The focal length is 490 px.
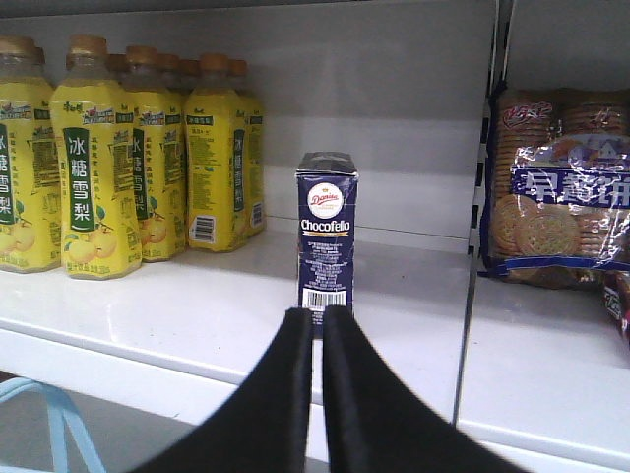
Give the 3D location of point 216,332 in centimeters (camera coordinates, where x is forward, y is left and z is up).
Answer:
(35.8, 7.2, -8.2)

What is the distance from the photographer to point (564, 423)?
0.250 metres

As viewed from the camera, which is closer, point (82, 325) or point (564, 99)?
point (82, 325)

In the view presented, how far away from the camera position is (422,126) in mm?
566

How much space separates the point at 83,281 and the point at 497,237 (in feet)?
1.292

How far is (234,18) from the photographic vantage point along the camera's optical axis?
62.1cm

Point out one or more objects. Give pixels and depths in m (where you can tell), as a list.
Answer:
- vertical divider (479, 187)
- blue cookie pack (556, 202): 0.444 m

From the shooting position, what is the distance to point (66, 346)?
0.339 m

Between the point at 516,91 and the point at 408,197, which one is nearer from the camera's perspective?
the point at 516,91

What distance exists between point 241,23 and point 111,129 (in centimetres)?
27.1

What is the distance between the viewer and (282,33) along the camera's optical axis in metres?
0.603

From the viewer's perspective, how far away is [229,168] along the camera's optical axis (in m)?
0.535

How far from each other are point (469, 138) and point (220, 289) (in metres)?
0.322

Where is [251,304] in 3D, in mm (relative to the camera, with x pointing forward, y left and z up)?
(412, 53, -70)

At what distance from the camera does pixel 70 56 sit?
428 mm

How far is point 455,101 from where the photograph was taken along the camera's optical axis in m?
0.547

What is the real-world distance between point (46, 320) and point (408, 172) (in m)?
0.403

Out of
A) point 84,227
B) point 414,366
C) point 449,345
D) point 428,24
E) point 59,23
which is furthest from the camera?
point 59,23
